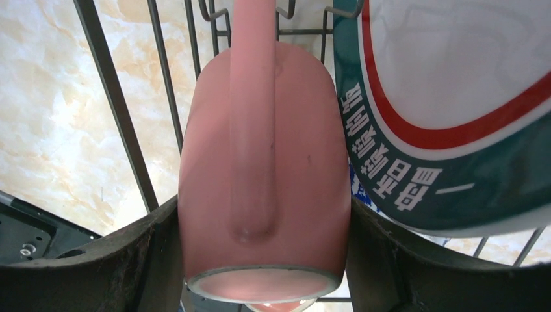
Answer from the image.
[request] From the wrist camera view, how far is the pink mug from the fingertips? In centimetres, please. A rough figure will do.
[reply] 7 centimeters
